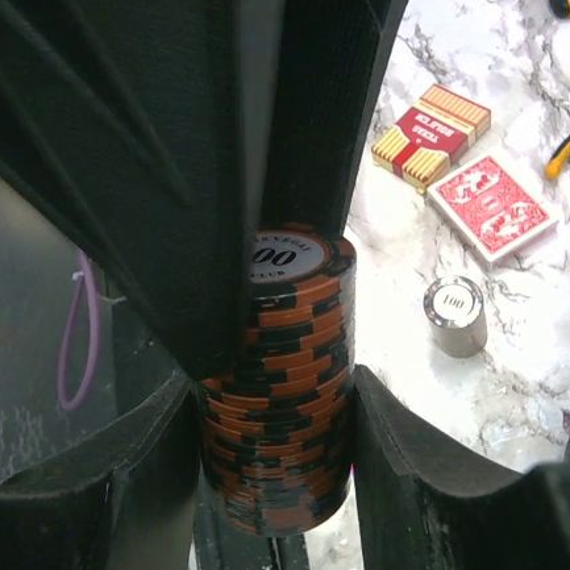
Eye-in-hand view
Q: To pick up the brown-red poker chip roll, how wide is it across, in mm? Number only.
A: 34
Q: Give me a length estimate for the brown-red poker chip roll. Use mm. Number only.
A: 73
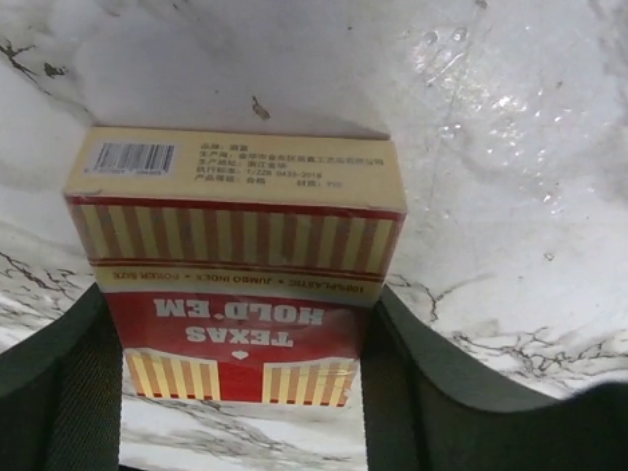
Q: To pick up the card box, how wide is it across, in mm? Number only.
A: 61
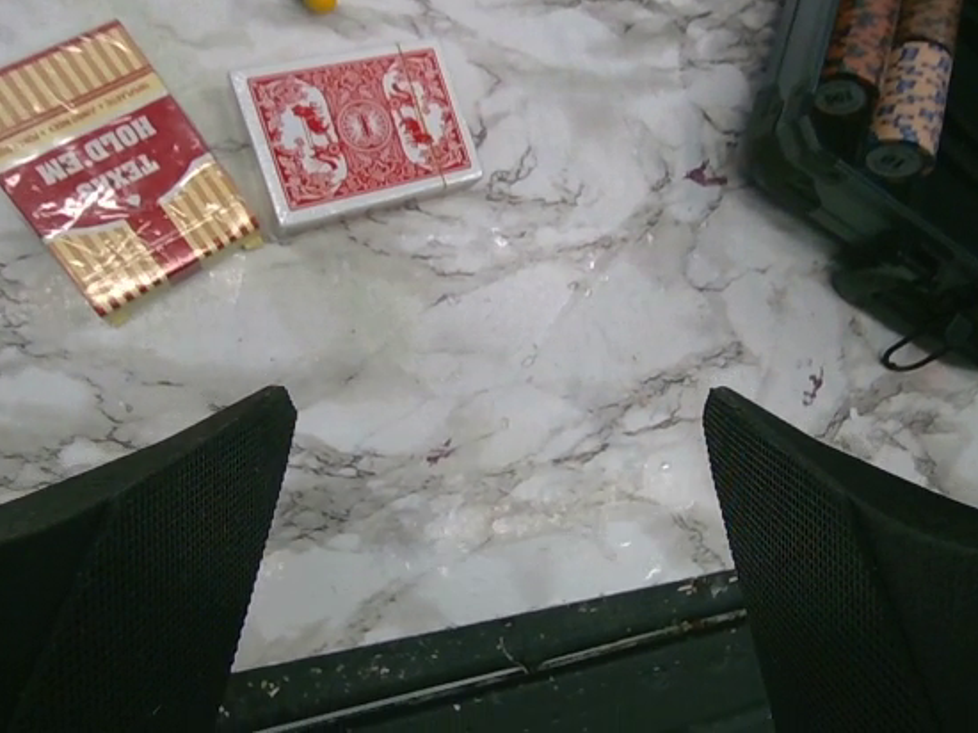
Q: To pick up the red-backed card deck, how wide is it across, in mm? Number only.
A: 87
